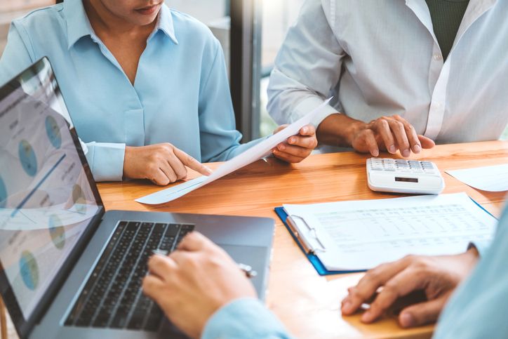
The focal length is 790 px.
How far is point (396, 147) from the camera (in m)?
1.318
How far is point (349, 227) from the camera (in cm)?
106.7
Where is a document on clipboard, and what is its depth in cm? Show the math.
Pixel: (386, 229)
Edges: (294, 235), (496, 220)
Span in the image = √((496 - 294)² + (235 - 220)²) = 203 px
True span ≈ 27.2 cm
Distance from the camera = focal length × true span / span in the image = 790 × 27.2 / 203 = 105.9 cm
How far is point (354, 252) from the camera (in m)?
1.004
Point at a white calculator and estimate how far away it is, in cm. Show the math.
Pixel: (404, 176)
Edges: (367, 172), (443, 181)
Span in the image = √((443 - 367)² + (181 - 172)²) = 77 px
True span ≈ 11.6 cm
Distance from the camera = focal length × true span / span in the image = 790 × 11.6 / 77 = 119.0 cm
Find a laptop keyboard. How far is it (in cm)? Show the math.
Pixel: (125, 278)
Edges: (95, 326), (158, 224)
Span in the image = √((158 - 95)² + (326 - 224)²) = 120 px
True span ≈ 14.1 cm
Distance from the camera = focal length × true span / span in the image = 790 × 14.1 / 120 = 92.8 cm
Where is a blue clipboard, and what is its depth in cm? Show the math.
Pixel: (315, 257)
Edges: (298, 245), (496, 217)
Span in the image = √((496 - 298)² + (245 - 217)²) = 200 px
True span ≈ 24.9 cm
Distance from the camera = focal length × true span / span in the image = 790 × 24.9 / 200 = 98.4 cm
